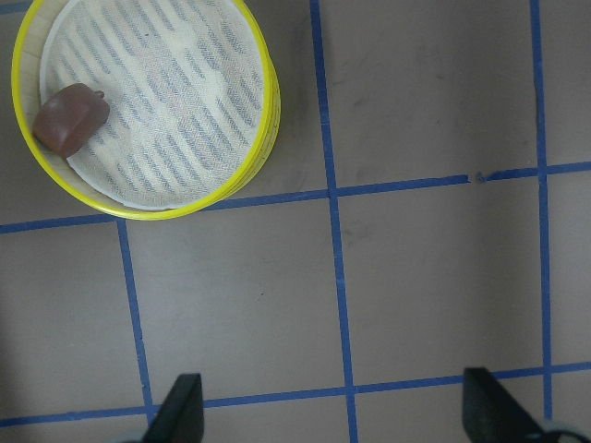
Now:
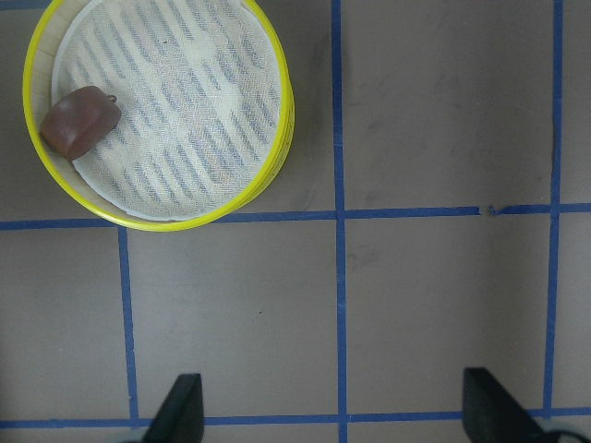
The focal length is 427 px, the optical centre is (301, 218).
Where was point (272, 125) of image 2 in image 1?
[258, 108]
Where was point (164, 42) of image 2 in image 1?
[146, 35]
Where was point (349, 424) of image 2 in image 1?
[356, 395]
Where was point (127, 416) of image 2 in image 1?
[142, 404]
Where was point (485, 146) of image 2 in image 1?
[469, 114]
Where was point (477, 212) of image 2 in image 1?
[466, 180]
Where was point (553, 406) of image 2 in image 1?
[553, 363]
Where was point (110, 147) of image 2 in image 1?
[102, 142]
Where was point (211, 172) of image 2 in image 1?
[202, 159]
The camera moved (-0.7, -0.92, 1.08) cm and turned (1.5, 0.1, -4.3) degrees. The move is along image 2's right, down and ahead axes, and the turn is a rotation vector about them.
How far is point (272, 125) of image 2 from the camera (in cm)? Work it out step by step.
In image 1: (258, 108)
Lens distortion: small
With the camera's turn undone = (258, 108) rotated by (-1.5, -0.1, 4.3) degrees = (265, 117)
Disparity in y = 117 - 125 = -8 px, too small to triangulate
Estimated depth: about 37.8 cm
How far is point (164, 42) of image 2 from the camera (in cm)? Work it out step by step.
In image 1: (146, 35)
Lens distortion: small
With the camera's turn undone = (146, 35) rotated by (-1.5, -0.1, 4.3) degrees = (160, 37)
Disparity in y = 37 - 42 = -5 px, too small to triangulate
Estimated depth: about 37.3 cm
